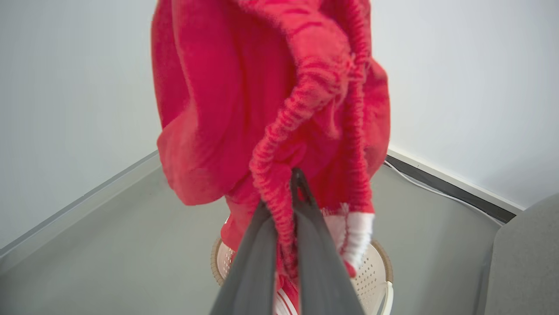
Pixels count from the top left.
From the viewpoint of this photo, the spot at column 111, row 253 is 482 millimetres away.
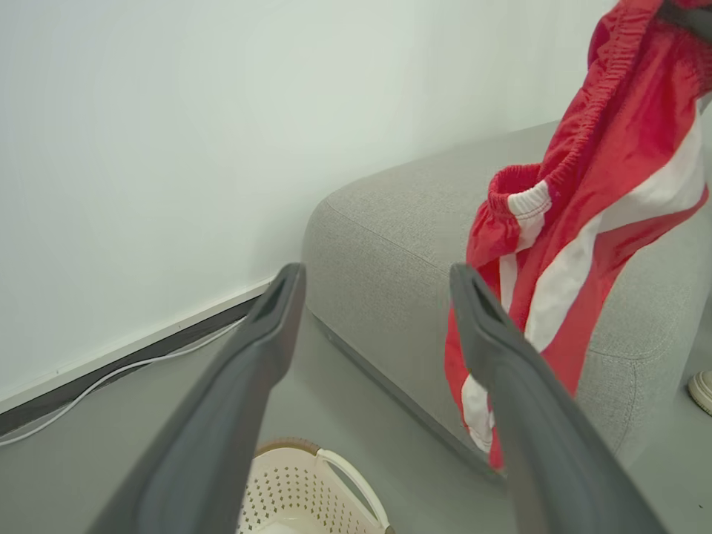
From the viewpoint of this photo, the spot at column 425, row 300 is 440 millimetres away.
